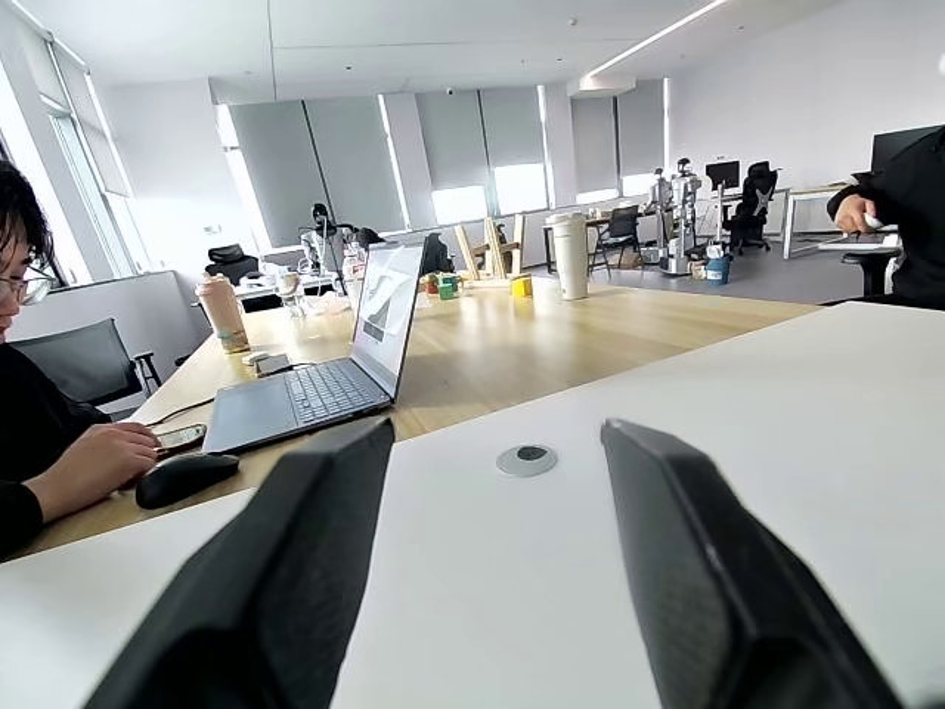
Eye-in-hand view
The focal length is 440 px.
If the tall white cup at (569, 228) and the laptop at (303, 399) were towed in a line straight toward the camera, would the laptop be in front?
yes
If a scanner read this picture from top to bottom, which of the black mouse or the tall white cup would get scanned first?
the tall white cup
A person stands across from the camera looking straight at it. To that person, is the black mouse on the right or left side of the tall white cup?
right
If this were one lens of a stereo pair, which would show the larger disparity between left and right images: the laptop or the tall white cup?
the laptop
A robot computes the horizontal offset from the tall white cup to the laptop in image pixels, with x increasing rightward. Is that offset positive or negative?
negative
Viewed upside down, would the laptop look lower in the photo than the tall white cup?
no
